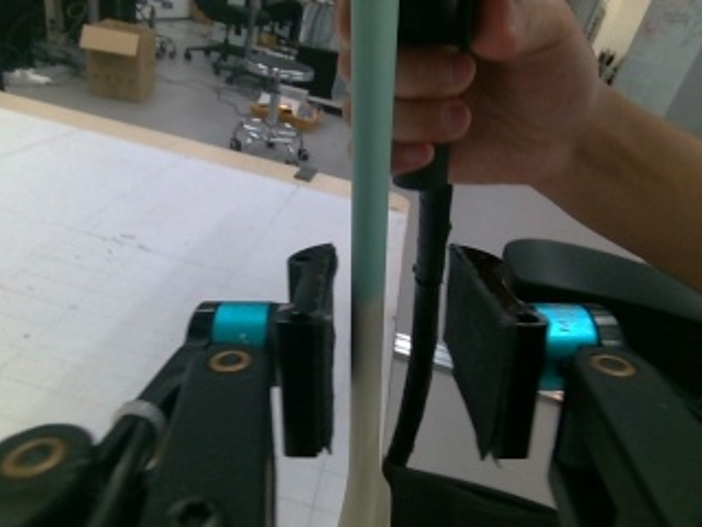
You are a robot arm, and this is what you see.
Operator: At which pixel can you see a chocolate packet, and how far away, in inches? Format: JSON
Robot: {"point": null, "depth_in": null}
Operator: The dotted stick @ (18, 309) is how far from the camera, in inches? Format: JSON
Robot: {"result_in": null}
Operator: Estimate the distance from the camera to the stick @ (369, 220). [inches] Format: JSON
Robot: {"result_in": 3.5}
